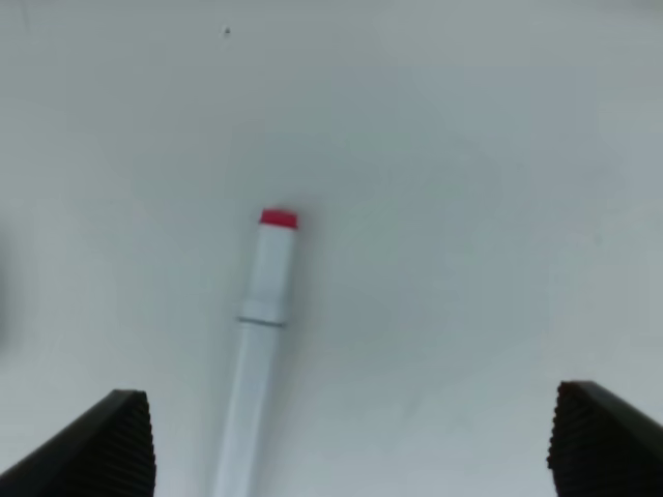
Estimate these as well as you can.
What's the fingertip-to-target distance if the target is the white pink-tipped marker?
Something like 7.8 cm.
